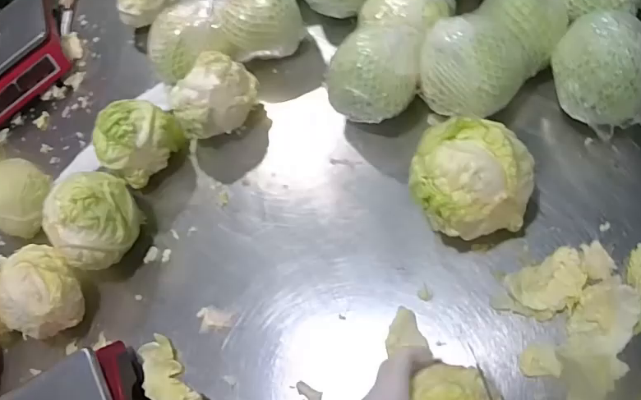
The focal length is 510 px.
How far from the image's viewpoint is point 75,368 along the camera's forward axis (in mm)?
513

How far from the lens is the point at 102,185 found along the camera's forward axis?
617 millimetres

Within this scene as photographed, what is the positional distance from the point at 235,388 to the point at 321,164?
309 mm

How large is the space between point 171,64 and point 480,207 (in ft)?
1.618

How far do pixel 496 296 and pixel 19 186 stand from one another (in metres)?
0.703

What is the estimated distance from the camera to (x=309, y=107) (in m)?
0.748

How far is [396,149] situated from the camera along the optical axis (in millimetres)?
659

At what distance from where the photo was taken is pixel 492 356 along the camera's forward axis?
51.6 centimetres

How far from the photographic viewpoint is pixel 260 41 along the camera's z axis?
2.323ft

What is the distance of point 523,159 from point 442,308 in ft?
0.612

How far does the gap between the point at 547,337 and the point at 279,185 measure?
389mm

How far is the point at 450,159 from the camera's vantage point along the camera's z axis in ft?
1.606

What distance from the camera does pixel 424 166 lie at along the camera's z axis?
1.674 feet

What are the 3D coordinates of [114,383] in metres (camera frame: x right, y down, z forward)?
(-0.230, 0.217, 0.523)

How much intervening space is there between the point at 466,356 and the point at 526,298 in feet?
0.296

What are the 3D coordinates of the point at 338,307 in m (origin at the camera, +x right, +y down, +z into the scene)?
(0.022, 0.125, 0.579)

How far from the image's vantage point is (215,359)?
1.938 ft

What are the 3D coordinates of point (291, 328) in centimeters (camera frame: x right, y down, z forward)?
(-3.2, 15.2, 58.4)
